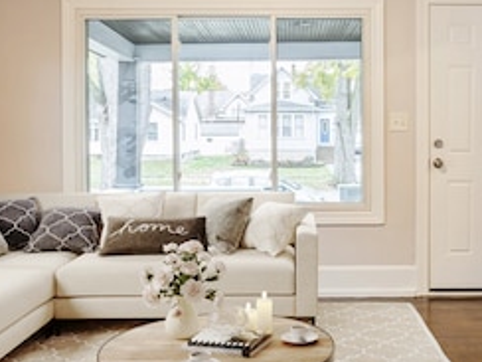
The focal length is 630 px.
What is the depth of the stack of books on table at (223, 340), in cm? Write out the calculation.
Edges: (191, 337), (262, 347)
Actual span: about 28.1 cm
Apparent span = sqrt((262 - 191)^2 + (347 - 337)^2) = 72 px
Depth = focal length * actual span / apparent span = 630 * 28.1 / 72 = 245.9 cm
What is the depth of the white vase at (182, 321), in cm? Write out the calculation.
Edges: (182, 298), (182, 340)
Actual span: about 17.5 cm
Apparent span = 340 - 298 = 42 px
Depth = focal length * actual span / apparent span = 630 * 17.5 / 42 = 262.5 cm
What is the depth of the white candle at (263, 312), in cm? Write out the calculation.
Edges: (264, 290), (266, 334)
Actual span: about 18.3 cm
Apparent span = sqrt((266 - 264)^2 + (334 - 290)^2) = 44 px
Depth = focal length * actual span / apparent span = 630 * 18.3 / 44 = 262.0 cm
